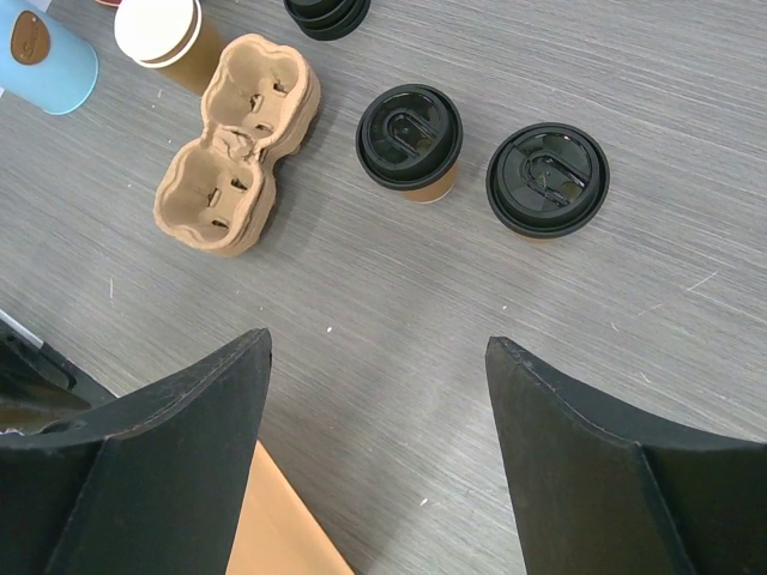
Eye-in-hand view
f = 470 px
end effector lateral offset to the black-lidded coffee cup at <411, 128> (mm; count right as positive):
23
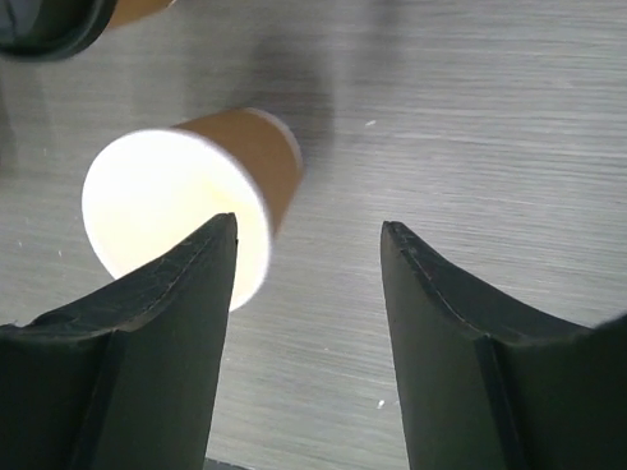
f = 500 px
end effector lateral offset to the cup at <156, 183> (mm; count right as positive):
-63
